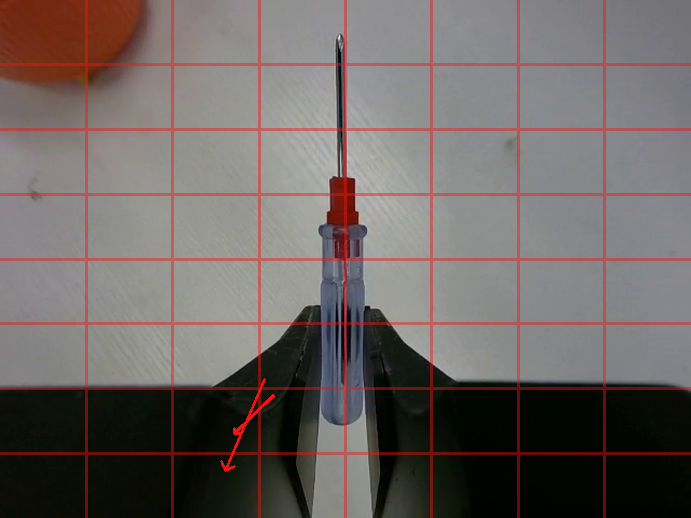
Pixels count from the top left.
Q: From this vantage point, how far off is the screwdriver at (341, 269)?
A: ~13.3 centimeters
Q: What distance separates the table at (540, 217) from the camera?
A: ~31.1 centimeters
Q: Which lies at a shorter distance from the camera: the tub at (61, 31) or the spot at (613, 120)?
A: the tub at (61, 31)
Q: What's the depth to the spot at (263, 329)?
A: ~30.1 centimeters
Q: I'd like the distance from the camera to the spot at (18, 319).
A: ~30.0 centimeters
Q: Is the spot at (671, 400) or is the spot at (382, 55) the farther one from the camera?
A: the spot at (382, 55)
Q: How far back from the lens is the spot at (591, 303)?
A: ~30.4 centimeters
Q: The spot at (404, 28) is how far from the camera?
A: ~32.6 centimeters
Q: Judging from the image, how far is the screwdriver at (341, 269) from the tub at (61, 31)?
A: ~25.7 centimeters
